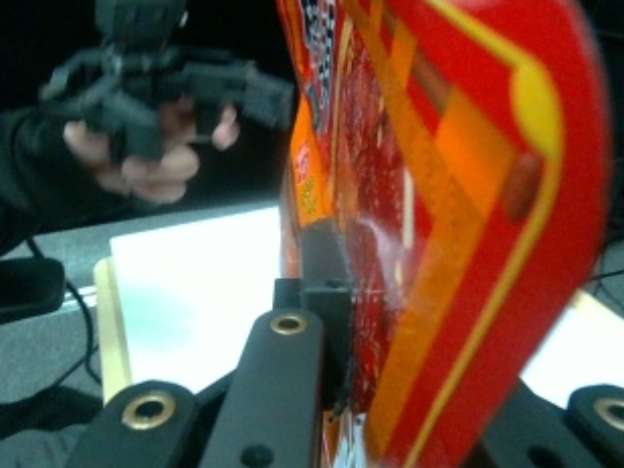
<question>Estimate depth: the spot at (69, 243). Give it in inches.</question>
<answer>roughly 62.3 in</answer>
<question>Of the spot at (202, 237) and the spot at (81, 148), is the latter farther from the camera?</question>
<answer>no</answer>
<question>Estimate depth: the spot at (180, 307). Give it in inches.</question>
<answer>roughly 20.0 in</answer>
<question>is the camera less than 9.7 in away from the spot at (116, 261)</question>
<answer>no</answer>
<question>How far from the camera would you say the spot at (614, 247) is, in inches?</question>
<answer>roughly 70.0 in</answer>
